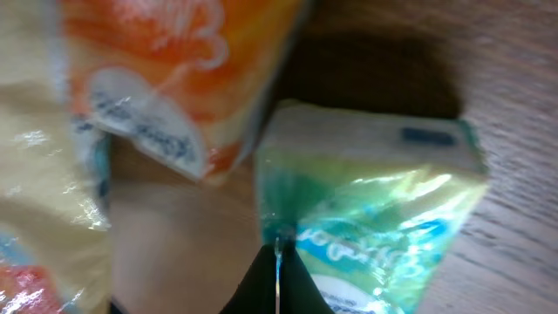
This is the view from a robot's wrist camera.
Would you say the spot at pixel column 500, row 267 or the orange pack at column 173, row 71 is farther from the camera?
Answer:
The spot at pixel column 500, row 267 is the more distant one.
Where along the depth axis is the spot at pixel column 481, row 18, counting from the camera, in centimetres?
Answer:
Around 6.3 cm.
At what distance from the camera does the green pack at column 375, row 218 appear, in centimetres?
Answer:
It's roughly 7.5 cm from the lens.
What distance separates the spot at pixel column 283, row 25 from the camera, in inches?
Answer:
I'd estimate 2.4 in.
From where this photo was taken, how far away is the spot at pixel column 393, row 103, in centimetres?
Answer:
The depth is 7.9 cm.
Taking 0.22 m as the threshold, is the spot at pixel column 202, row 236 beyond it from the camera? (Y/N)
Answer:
N
